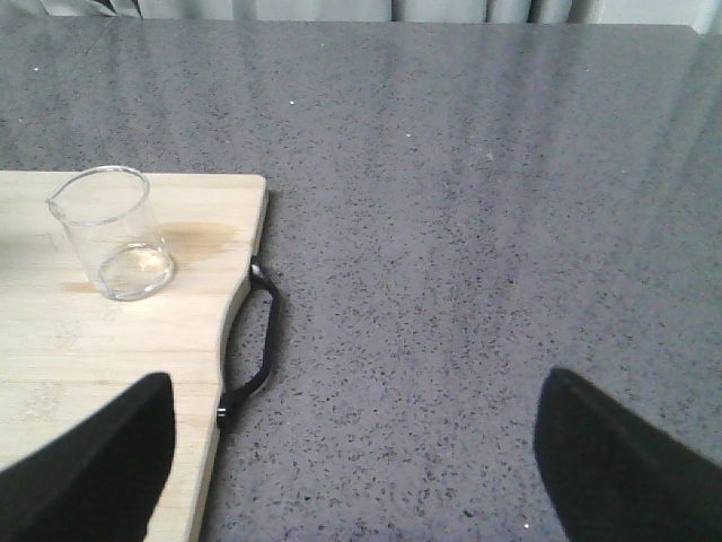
The side of the gripper that the black handle at (234, 398) is on is the left.
In the pointing direction, the distance still to close between the jaws and the black handle at (234, 398) is 14 centimetres.
